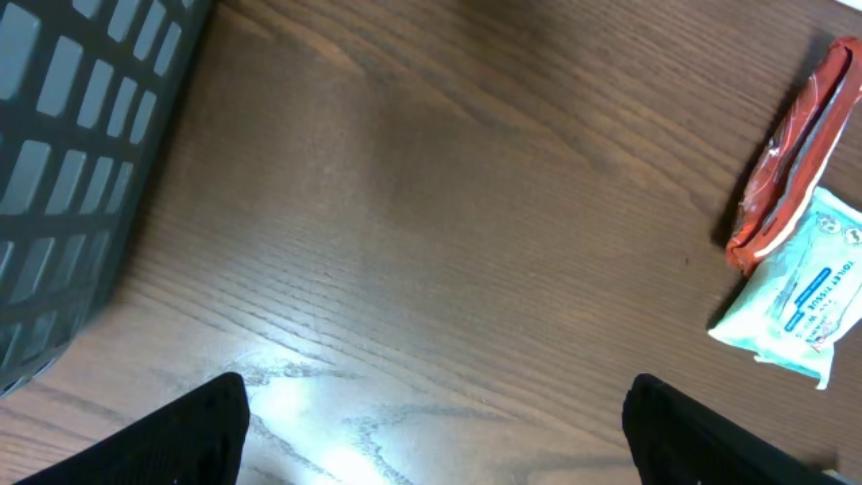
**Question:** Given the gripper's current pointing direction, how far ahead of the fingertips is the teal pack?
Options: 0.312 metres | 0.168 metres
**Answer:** 0.168 metres

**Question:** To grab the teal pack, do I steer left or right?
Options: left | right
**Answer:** right

